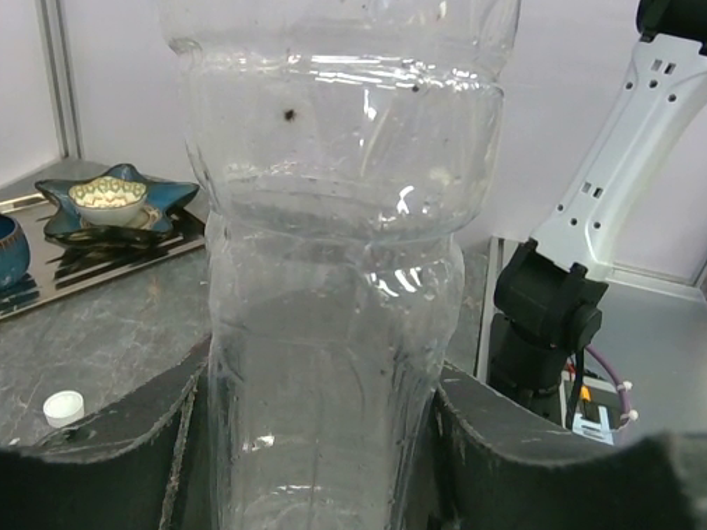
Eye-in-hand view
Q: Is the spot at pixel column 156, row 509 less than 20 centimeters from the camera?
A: Yep
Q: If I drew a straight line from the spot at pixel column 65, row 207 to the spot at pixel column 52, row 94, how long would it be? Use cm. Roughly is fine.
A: Close to 31 centimeters.
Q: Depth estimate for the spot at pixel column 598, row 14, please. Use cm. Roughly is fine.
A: The camera is 67 centimeters from the spot at pixel column 598, row 14.
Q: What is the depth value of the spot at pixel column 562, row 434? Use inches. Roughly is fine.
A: 3 inches from the camera.
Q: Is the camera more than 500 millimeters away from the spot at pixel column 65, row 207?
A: Yep
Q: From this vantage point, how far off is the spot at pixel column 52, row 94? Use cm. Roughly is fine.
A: 87 centimeters, roughly.
